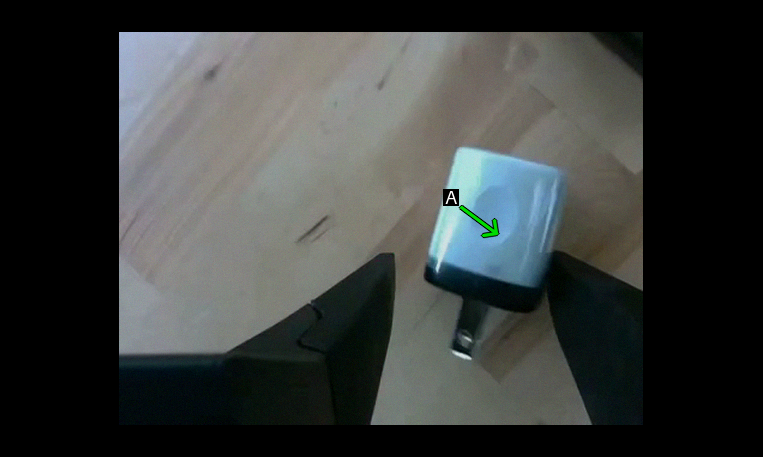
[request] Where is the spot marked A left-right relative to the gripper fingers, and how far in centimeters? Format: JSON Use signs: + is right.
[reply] {"right_cm": 0.2}
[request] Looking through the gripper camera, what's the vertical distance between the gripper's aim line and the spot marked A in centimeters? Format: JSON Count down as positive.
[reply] {"down_cm": -1.8}
